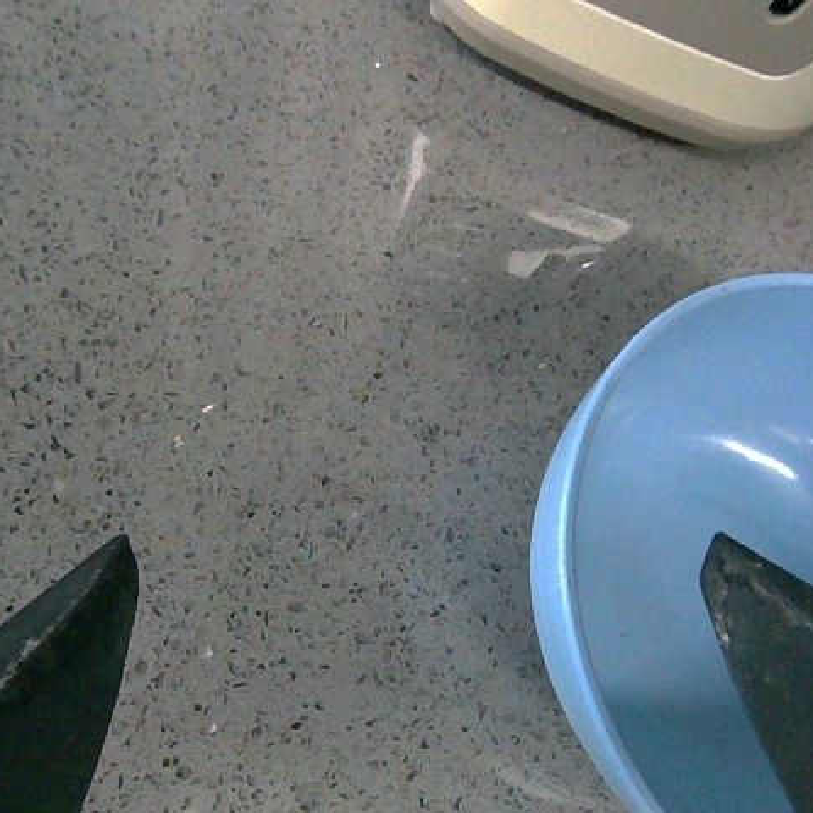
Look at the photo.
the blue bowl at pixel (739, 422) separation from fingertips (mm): 131
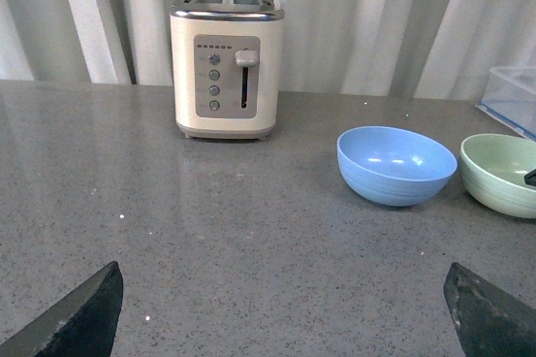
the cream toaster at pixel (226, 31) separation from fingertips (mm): 444
